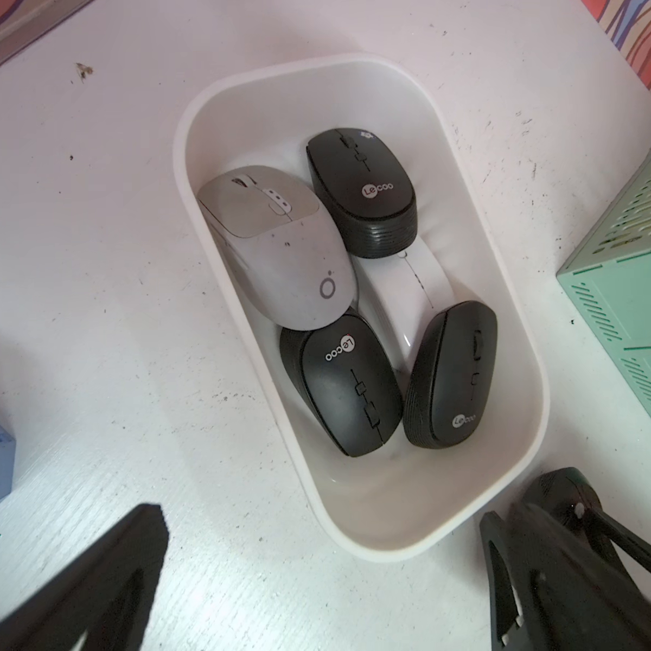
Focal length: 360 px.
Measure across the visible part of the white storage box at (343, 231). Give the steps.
True span ~ 25.2 cm
Endpoints: (274, 67), (464, 519)
Span in pixels = sqrt((464 - 274)**2 + (519 - 67)**2) = 490 px
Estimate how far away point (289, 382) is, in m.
0.239
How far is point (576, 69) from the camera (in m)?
0.378
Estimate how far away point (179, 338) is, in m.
0.222
